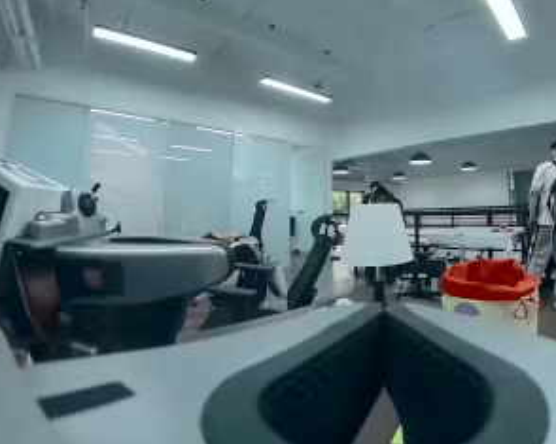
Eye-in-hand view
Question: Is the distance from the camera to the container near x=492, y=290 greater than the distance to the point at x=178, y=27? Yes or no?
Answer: No

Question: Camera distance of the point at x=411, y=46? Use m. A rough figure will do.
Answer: 3.45 m

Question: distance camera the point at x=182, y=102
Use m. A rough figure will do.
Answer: 4.50 m

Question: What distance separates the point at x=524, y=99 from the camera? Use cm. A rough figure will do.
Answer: 254 cm

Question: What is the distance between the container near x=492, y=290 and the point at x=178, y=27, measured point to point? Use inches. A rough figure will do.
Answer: 192 in

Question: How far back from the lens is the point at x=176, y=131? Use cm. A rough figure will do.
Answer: 448 cm

